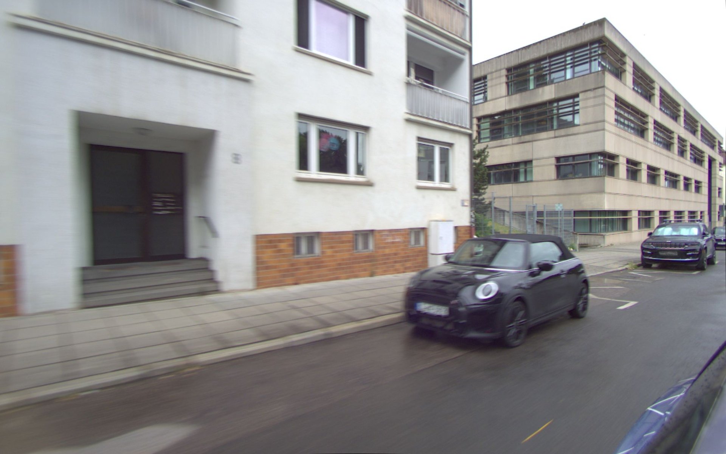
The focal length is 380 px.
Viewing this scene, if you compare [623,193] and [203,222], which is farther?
[623,193]

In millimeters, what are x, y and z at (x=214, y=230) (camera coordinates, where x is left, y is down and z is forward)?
(2731, 155, 7158)

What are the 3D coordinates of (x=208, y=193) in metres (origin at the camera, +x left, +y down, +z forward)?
(3.01, -0.58, 7.58)

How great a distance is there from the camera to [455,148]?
12.0 metres

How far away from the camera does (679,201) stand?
142 feet

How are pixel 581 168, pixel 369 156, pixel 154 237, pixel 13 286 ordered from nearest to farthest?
pixel 13 286 → pixel 154 237 → pixel 369 156 → pixel 581 168

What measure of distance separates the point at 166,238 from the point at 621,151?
33.2 metres

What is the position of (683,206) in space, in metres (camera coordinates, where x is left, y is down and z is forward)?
(-38.56, -1.91, 44.56)

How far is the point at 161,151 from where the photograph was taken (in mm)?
7686

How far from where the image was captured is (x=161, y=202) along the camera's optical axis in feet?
25.2

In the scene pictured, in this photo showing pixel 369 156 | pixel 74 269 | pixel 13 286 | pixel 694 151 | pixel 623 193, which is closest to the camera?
pixel 13 286

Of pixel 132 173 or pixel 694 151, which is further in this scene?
pixel 694 151

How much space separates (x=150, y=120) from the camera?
633 cm

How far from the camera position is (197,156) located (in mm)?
7948

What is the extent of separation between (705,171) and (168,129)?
235 feet

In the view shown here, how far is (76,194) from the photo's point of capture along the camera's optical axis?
6620 mm

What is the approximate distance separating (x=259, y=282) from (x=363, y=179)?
365 centimetres

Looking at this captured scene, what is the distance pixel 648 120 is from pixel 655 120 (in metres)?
1.20

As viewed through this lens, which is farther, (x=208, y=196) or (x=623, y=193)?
(x=623, y=193)

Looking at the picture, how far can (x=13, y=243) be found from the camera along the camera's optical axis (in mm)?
5293

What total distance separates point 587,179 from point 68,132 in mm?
31535

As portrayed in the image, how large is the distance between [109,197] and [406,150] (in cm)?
707

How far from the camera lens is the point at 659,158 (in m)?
37.1
